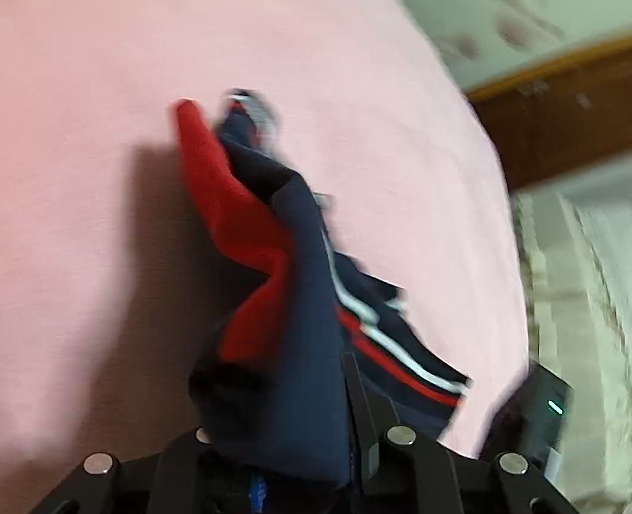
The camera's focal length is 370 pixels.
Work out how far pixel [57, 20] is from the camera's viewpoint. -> 0.117 m
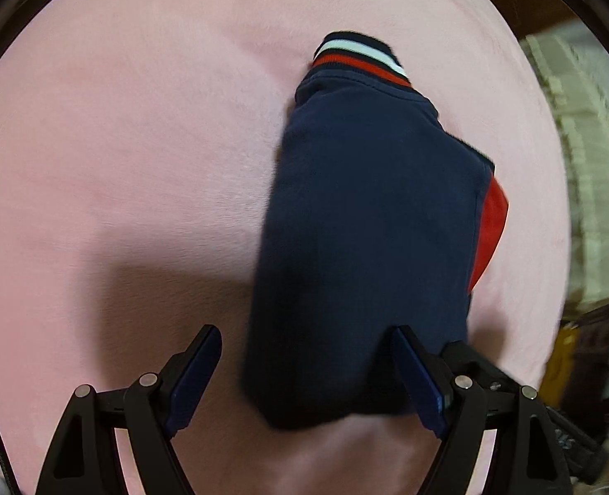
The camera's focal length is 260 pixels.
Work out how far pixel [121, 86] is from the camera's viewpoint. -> 0.099 m
